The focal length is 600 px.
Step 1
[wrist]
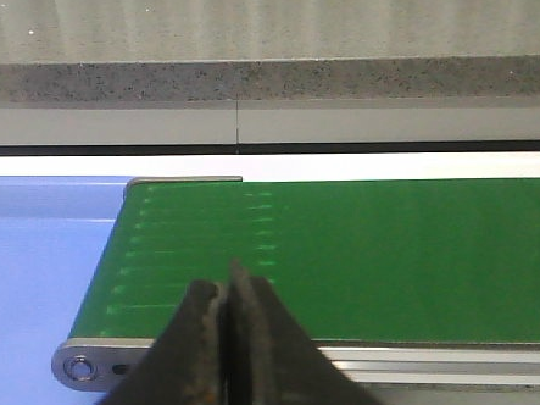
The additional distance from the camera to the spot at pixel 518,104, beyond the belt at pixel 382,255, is 9.9 inches.
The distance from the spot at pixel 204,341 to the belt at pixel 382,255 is 9.5 inches.
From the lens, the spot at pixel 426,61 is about 21.2 inches away.
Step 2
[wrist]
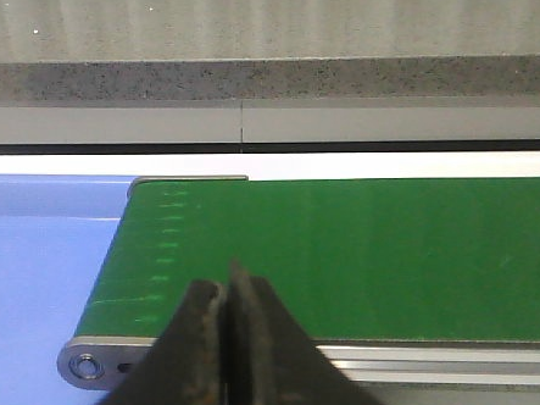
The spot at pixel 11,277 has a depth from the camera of 16.1 inches.
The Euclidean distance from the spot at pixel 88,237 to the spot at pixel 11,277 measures 2.5 inches.
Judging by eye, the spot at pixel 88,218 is 18.6 inches from the camera.
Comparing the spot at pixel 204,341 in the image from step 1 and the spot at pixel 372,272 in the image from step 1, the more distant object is the spot at pixel 372,272 in the image from step 1.
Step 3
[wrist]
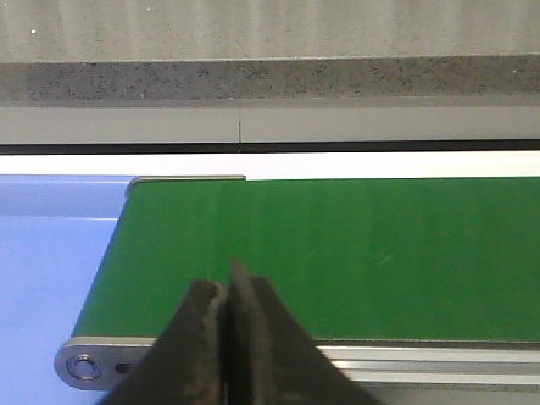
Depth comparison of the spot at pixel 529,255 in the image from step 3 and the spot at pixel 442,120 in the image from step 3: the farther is the spot at pixel 442,120 in the image from step 3.
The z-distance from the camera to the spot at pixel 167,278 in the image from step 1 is 12.0 inches.
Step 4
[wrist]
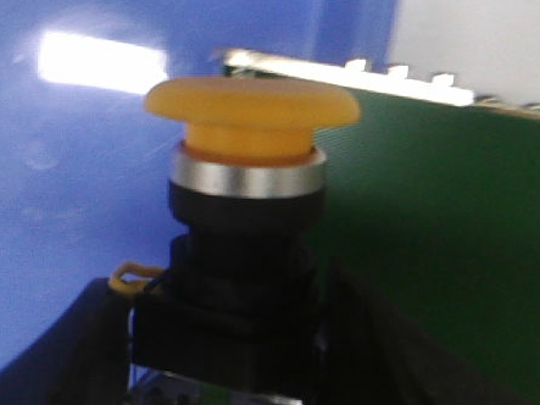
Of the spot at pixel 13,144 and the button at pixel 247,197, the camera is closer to the button at pixel 247,197.
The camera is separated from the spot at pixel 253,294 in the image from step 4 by 4.2 inches.
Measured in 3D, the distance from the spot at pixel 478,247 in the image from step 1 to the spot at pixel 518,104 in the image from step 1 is 11.6 inches.
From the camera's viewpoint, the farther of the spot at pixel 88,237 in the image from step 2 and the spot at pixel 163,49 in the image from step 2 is the spot at pixel 163,49 in the image from step 2.
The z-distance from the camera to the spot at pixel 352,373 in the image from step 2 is 11.0 inches.
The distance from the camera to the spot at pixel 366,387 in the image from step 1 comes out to 11.4 inches.
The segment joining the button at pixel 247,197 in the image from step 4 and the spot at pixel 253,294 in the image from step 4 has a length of 0.7 inches.
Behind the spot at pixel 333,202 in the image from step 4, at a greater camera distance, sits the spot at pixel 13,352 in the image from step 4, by 3.0 inches.
